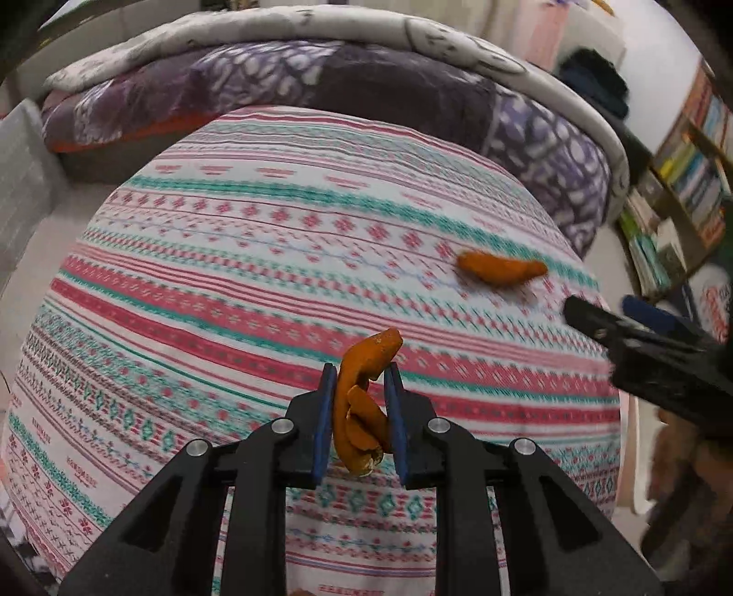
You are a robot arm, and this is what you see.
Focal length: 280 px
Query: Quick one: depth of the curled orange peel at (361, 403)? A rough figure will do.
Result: It's roughly 94 mm from the lens.
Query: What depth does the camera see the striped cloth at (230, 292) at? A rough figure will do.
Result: I'd say 188 mm.
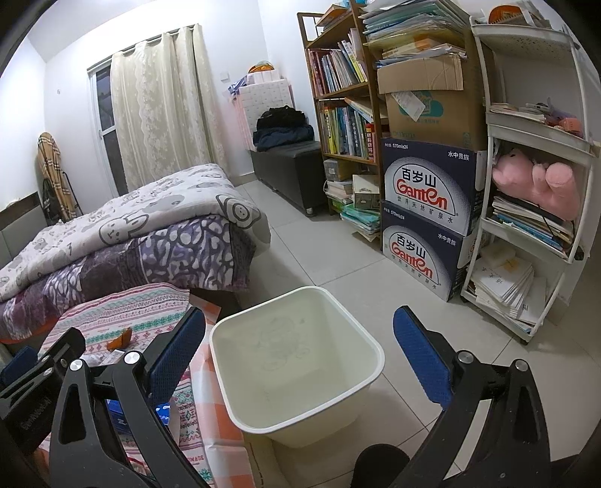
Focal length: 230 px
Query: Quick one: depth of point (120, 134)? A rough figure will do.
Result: It's roughly 1751 mm from the lens.
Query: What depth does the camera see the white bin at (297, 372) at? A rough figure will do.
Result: I'd say 471 mm.
